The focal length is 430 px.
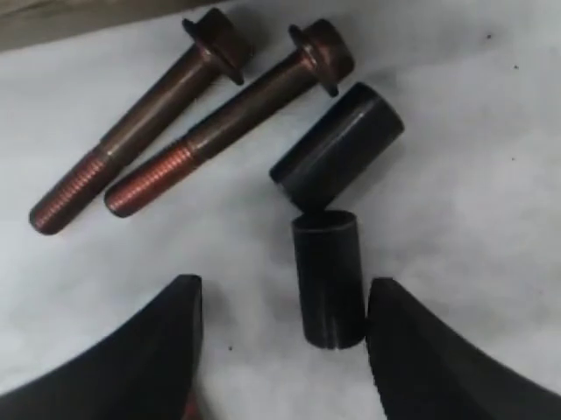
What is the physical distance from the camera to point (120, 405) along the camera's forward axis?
0.206 ft

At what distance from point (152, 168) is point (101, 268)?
0.038 m

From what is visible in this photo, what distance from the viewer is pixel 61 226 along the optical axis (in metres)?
0.119

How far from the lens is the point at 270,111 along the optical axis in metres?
0.114

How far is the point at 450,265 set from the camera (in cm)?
13.4

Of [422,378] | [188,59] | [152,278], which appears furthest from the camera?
[152,278]

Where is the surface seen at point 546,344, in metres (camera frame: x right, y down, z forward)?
(0.085, 0.049, 0.139)

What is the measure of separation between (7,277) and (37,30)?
73 mm

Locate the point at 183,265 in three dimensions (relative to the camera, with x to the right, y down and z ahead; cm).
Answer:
(-2.9, 2.2, 13.0)

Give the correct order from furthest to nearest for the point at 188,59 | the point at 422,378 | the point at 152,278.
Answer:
the point at 152,278 > the point at 188,59 > the point at 422,378

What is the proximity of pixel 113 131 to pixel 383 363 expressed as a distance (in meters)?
0.089

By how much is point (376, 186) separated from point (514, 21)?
6.0cm

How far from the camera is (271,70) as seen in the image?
0.112 metres

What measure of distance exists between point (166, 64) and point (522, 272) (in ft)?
0.403

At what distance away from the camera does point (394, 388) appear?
0.316ft

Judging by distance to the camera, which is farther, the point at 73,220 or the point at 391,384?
the point at 73,220

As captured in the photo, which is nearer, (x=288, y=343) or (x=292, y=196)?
(x=292, y=196)

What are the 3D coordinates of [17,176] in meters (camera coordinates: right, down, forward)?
(-0.075, -0.004, 0.124)

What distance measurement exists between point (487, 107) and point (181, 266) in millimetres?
101

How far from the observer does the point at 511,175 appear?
0.425 ft

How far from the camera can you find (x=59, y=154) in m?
0.123

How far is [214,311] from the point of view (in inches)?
5.24

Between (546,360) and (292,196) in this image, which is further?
(546,360)
